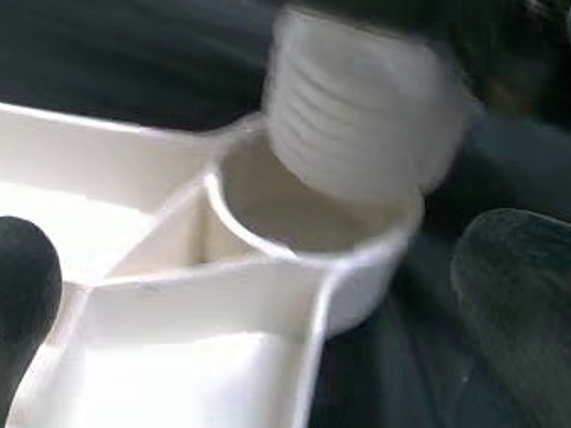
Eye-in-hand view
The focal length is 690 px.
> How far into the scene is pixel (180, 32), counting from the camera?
11.0 inches.
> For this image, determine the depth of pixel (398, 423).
6.6 inches.
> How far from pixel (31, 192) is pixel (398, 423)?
4.8 inches.
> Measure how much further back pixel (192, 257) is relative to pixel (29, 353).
3.5 inches.
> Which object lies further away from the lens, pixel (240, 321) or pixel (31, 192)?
Pixel (31, 192).
